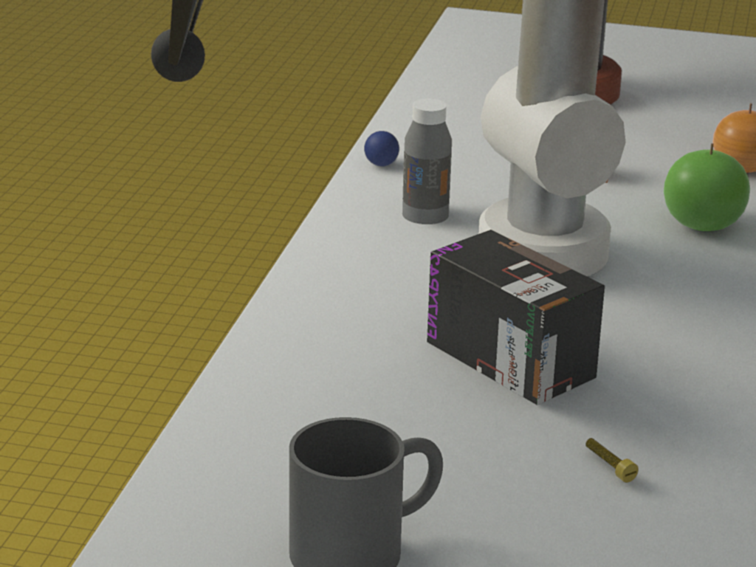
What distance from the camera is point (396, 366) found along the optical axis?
1.34m

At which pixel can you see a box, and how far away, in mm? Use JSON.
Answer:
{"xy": [514, 315], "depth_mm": 1281}

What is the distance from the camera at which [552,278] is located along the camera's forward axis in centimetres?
129.8

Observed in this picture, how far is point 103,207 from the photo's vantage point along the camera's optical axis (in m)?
3.23

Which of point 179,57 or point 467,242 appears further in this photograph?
point 467,242

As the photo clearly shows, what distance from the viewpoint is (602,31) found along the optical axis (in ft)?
5.96

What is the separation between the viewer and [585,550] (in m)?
1.13

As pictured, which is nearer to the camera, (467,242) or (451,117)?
(467,242)

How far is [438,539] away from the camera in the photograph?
1139mm

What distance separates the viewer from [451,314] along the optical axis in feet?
4.39

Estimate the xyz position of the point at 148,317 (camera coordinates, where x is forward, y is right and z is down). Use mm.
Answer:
(2855, -378, 55)

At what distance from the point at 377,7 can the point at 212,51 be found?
512mm

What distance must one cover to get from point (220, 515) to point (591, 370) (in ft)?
1.07

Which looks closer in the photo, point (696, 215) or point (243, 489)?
point (243, 489)

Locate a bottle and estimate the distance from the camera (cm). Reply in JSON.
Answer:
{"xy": [427, 164], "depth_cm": 154.0}

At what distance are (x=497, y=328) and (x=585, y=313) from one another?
2.64 inches

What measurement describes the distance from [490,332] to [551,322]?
0.199ft

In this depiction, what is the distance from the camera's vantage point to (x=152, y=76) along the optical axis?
3.85m

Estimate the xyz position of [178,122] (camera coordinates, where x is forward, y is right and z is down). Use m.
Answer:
(3.610, -0.416, -0.336)
